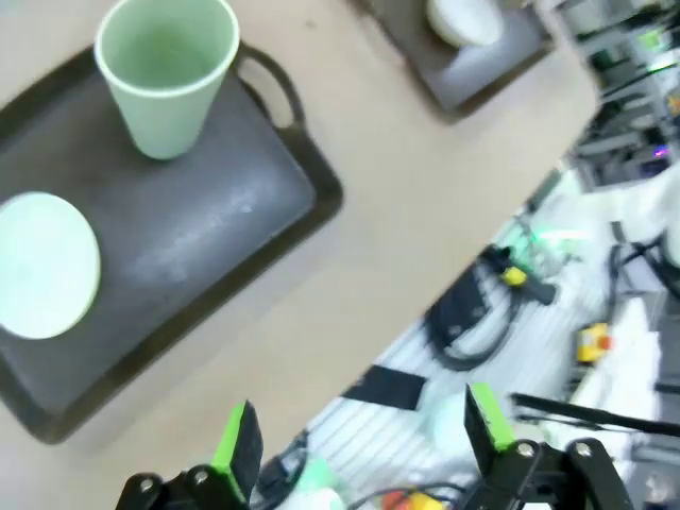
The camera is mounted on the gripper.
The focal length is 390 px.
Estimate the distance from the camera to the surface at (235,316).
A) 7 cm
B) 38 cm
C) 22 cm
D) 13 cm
B
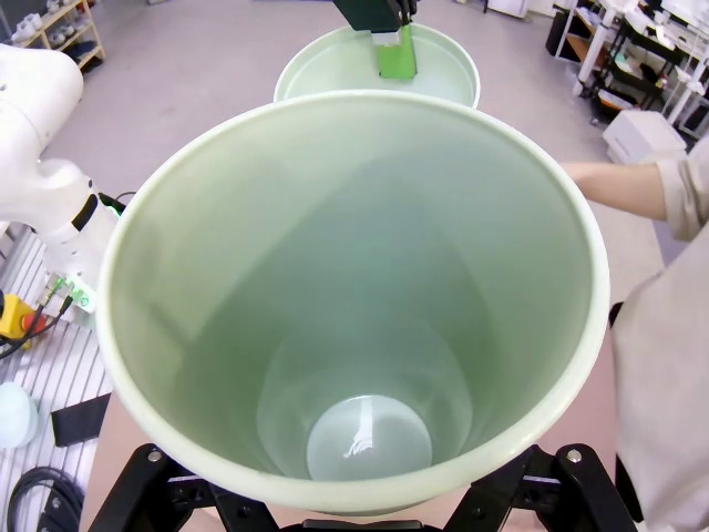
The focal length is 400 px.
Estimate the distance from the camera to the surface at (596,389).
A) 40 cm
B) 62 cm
A
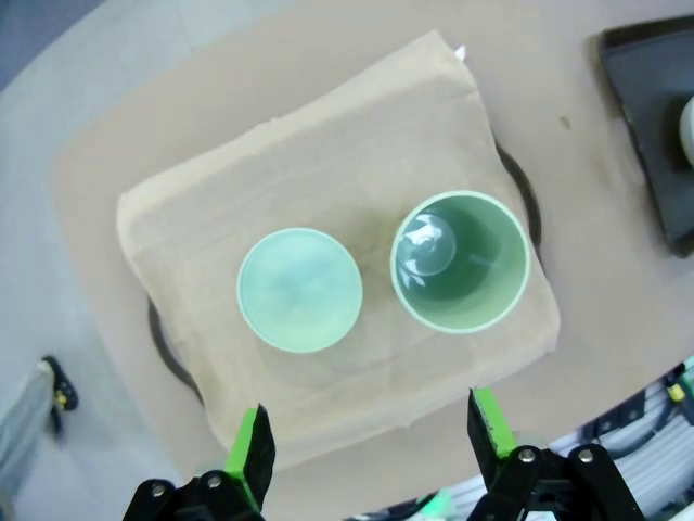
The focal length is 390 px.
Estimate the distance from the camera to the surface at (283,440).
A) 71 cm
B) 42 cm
B
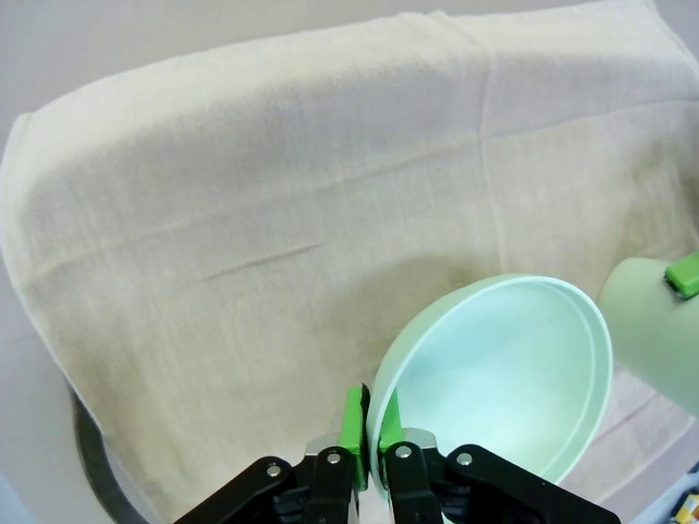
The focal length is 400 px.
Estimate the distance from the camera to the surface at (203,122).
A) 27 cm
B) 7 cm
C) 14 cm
C
